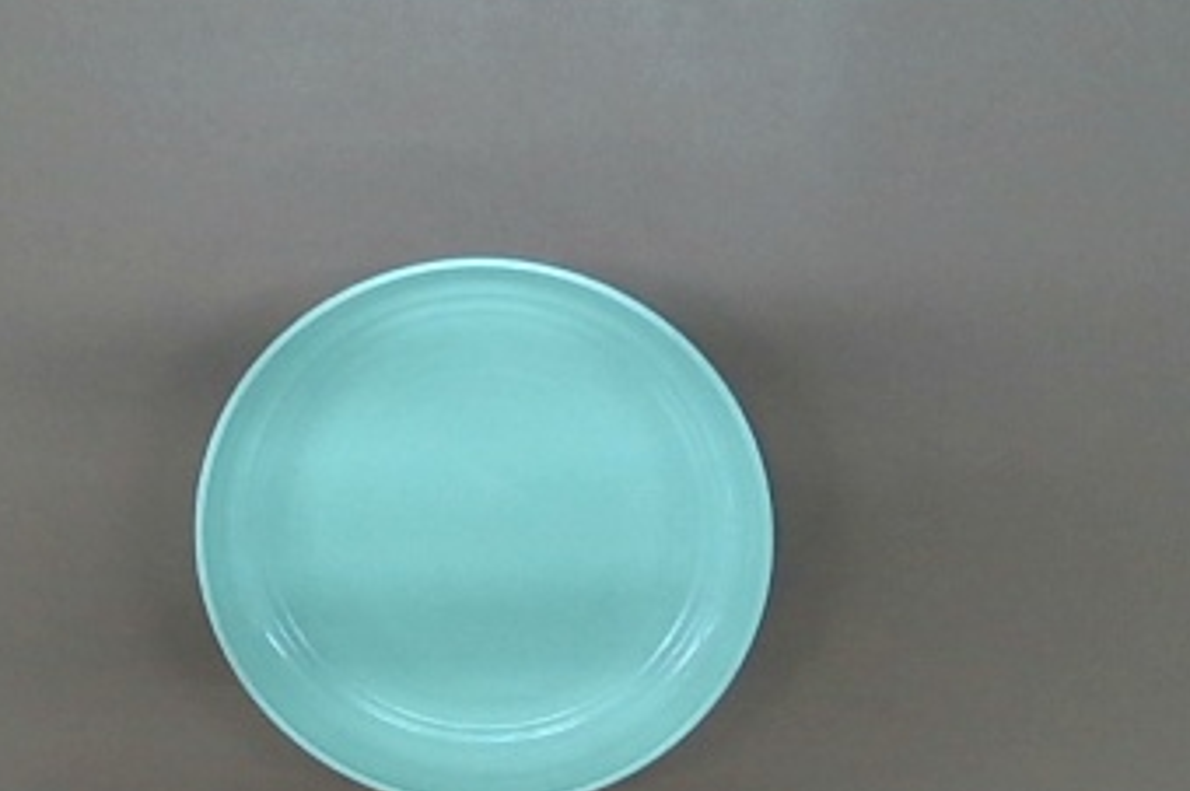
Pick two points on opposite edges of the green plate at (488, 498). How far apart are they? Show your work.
Physical size ~ 19.6 cm
Edges: (197, 535), (771, 535)
Size in the image = 771 - 197 = 574 px
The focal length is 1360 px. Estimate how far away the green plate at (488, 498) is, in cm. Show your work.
Depth = focal length * physical size / size in the image = 1360 * 19.6 / 574 = 46.4 cm
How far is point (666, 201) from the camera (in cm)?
45.2
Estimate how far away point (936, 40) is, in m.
0.43
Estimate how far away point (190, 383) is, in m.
0.48
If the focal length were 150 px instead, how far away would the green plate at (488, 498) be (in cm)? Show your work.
Depth = focal length * physical size / size in the image = 150 * 19.6 / 574 = 5.1 cm
